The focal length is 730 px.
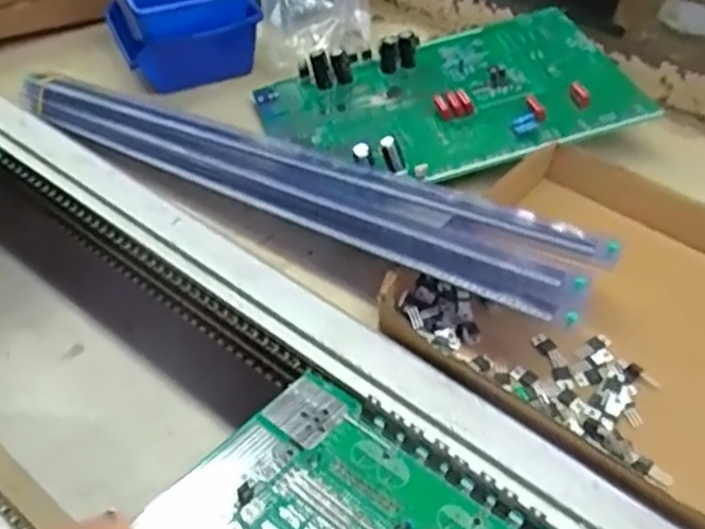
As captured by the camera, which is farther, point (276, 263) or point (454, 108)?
point (454, 108)

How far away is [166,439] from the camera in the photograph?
1.825ft

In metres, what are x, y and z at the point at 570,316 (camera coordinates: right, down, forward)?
(0.130, 0.031, 0.444)

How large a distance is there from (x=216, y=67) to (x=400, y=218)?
1.003ft

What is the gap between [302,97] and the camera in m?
0.693

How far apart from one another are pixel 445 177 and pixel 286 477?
0.967ft

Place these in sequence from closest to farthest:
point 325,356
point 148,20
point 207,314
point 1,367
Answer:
point 325,356 < point 207,314 < point 1,367 < point 148,20

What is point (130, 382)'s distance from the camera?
0.584m

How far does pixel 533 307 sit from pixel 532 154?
189 millimetres

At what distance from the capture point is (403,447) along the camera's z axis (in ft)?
1.402

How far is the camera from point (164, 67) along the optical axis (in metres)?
0.701

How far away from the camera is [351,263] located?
1.845 feet

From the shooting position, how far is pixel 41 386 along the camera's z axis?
579 millimetres

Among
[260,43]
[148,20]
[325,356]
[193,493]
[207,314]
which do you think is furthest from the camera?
[260,43]

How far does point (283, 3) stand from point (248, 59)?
6.4cm

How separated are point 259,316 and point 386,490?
148mm

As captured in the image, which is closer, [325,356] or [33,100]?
[325,356]

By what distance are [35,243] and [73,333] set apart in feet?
0.753

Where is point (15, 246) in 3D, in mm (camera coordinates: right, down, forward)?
(-375, -20, 795)

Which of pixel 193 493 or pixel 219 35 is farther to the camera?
pixel 219 35

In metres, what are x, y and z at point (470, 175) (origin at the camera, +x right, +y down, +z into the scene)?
(0.094, -0.071, 0.599)

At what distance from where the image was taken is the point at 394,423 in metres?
0.427

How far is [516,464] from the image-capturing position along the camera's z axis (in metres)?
0.414
